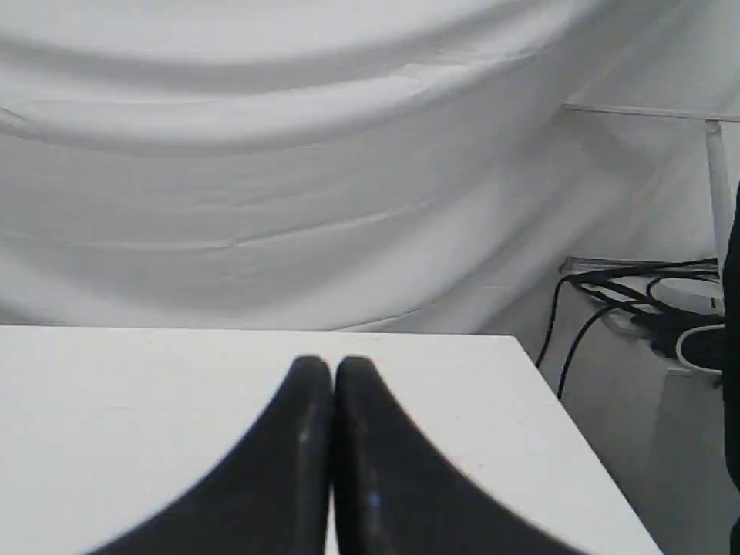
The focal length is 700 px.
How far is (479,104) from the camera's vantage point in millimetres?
1110

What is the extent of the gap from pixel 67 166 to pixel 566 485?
860 millimetres

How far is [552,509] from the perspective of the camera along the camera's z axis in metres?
0.480

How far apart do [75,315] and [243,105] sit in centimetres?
48.0

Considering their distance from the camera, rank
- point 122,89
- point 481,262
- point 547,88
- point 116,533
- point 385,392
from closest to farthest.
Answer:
1. point 385,392
2. point 116,533
3. point 122,89
4. point 547,88
5. point 481,262

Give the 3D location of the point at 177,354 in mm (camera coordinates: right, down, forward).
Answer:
(-175, 70, 636)

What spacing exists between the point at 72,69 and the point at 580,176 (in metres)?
0.864

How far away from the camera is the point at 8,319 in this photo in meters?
1.161

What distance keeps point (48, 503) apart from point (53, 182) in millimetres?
727

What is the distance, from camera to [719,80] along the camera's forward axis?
1.230 metres

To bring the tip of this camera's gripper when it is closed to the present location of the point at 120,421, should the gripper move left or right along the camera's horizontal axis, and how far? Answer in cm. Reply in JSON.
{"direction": "left", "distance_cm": 18.3}

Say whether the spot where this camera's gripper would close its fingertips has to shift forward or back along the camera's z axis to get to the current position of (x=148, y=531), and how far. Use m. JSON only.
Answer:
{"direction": "back", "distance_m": 0.058}

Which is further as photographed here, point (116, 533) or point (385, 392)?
point (116, 533)

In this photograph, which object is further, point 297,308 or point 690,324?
point 297,308

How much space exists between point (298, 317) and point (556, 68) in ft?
2.006

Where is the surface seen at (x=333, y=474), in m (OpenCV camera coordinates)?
(-0.005, 0.028, 0.103)

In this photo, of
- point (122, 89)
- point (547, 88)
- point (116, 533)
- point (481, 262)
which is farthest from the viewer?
point (481, 262)

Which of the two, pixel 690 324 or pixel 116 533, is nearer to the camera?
pixel 116 533

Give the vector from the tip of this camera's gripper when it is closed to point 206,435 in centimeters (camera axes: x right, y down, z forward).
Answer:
(-11.6, 9.5, 40.2)

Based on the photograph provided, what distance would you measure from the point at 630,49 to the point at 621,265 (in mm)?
382

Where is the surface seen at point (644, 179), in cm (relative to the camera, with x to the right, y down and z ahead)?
(49.5, -17.9, 129.2)

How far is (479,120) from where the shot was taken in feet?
3.702

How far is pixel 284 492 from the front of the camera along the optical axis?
7.4cm

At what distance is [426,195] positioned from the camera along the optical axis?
1.190 m

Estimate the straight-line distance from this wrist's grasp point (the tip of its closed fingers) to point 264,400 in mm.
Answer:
466

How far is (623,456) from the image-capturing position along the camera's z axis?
42.46 inches

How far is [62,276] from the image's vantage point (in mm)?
1160
